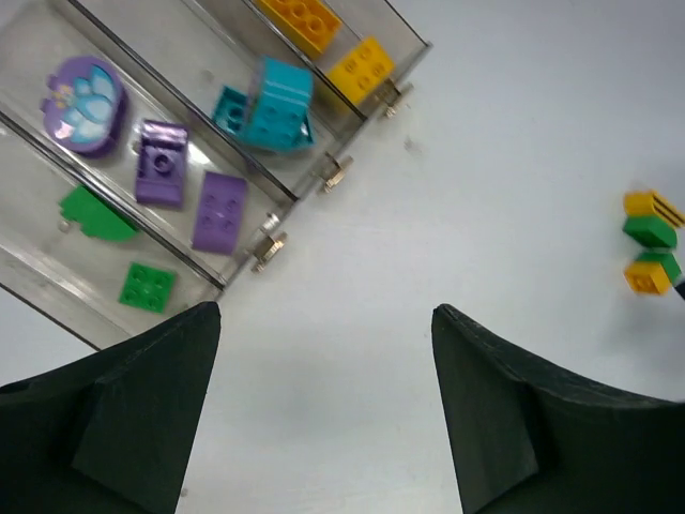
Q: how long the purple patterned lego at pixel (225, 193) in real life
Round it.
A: ~6 centimetres
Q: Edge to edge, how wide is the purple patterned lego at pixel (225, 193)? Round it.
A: ~3 centimetres
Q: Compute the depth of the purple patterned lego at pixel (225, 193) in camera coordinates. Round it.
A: ~31 centimetres
